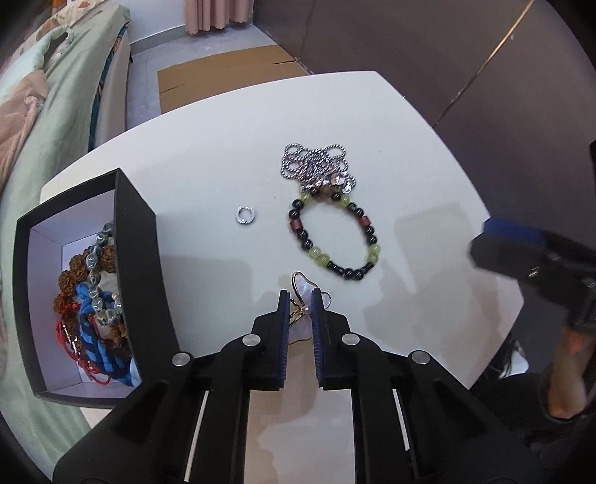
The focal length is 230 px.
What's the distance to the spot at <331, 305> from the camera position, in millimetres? 146 mm
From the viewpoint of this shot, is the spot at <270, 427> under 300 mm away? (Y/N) Y
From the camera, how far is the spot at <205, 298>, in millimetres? 134 mm
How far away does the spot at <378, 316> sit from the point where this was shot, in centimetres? 14.9 cm
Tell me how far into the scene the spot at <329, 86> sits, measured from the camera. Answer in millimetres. 216 mm
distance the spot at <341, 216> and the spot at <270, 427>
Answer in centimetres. 15.9 cm
